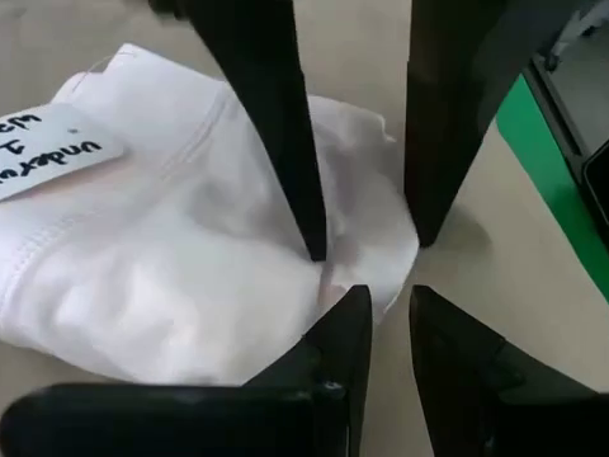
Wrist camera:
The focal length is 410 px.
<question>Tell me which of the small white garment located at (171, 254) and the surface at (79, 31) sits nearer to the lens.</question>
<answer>The small white garment located at (171, 254).</answer>
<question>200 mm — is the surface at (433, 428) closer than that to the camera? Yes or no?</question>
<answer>Yes.</answer>
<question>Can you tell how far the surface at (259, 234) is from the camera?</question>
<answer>Around 124 mm.</answer>
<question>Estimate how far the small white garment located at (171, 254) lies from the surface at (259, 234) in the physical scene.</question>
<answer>Around 25 mm.</answer>
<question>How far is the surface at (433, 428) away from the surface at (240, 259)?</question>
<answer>Around 65 mm.</answer>
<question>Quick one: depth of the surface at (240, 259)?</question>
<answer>Around 116 mm.</answer>
